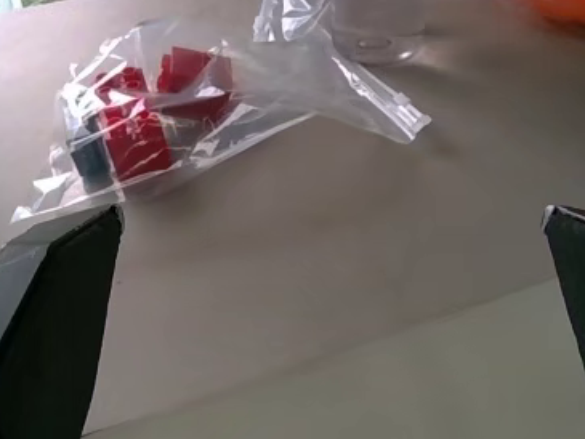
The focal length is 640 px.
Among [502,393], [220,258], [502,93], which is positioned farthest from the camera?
[502,93]

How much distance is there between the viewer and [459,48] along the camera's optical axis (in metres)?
0.414

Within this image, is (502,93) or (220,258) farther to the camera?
(502,93)

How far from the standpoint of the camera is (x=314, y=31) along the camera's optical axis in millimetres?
406

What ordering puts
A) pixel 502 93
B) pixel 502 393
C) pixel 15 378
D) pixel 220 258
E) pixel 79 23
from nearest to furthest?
pixel 15 378 < pixel 502 393 < pixel 220 258 < pixel 502 93 < pixel 79 23

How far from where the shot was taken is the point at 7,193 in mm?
344

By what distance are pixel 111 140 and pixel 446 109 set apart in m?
0.190

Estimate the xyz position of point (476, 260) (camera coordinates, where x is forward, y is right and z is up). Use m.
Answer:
(0.285, 0.083, -0.018)

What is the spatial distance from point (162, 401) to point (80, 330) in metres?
0.180

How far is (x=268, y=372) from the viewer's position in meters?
0.258

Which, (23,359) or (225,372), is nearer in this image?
(23,359)

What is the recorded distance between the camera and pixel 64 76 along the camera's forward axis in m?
0.423

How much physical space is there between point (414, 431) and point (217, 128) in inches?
7.56

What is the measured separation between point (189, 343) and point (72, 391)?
194mm

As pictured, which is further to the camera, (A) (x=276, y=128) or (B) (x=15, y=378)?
(A) (x=276, y=128)

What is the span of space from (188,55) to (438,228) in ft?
0.565

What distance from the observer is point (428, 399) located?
24.2cm

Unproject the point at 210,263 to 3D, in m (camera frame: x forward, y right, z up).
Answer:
(0.302, -0.039, -0.021)

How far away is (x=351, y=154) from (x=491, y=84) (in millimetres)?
108

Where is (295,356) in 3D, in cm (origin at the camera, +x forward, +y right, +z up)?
(26.2, 0.1, -5.6)

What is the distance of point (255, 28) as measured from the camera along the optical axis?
1.372 feet

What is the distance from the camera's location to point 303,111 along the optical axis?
1.182 ft

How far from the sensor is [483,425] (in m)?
0.233
